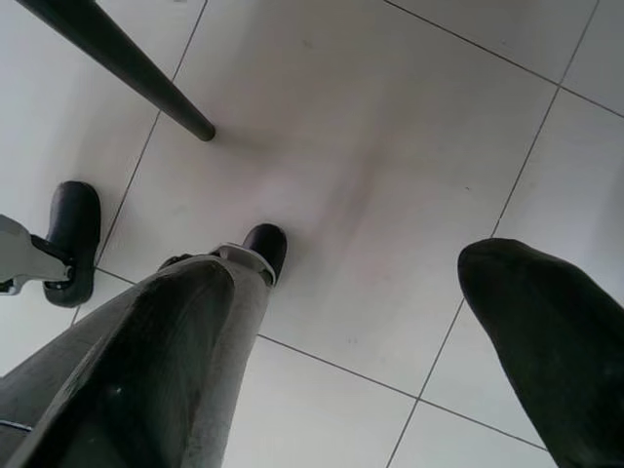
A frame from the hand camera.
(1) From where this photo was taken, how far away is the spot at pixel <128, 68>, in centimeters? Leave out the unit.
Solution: 30.1
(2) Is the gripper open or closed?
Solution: It is open.
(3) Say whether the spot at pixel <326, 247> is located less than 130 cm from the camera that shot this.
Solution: yes
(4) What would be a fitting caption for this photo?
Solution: A downward view past two dark gripper fingers shows a person's legs and dark shoes on a pale floor.
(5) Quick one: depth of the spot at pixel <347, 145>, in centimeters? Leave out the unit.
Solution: 60.3
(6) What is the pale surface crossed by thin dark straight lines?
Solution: It is a tiled floor.
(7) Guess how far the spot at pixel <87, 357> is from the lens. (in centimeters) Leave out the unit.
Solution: 6.4
